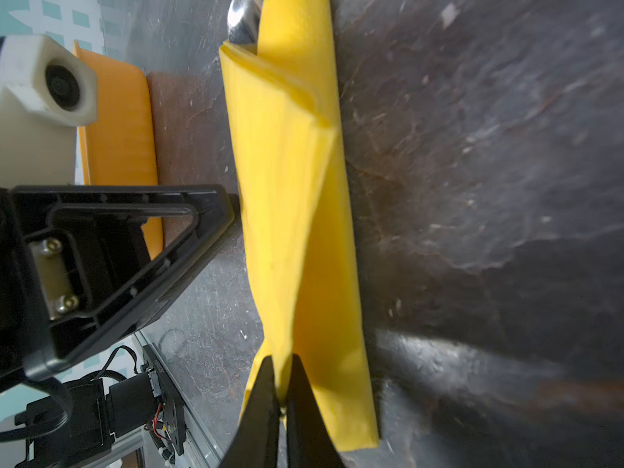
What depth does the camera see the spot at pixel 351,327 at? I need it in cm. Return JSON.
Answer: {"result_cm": 9.7}
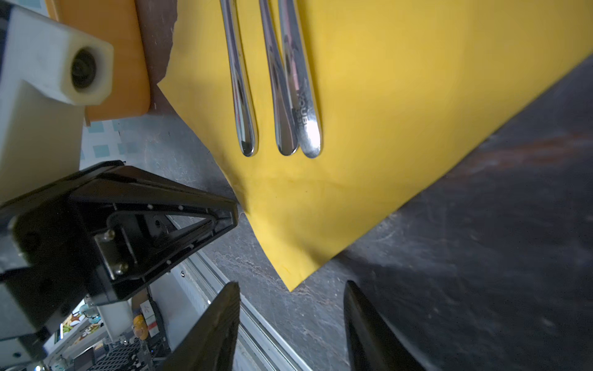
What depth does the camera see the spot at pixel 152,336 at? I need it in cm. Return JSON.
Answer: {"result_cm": 63.4}
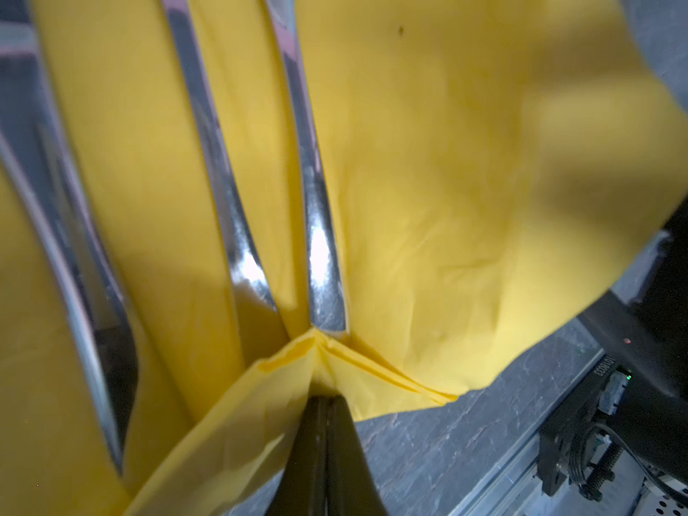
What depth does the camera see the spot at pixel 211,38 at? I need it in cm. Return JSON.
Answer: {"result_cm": 5.7}
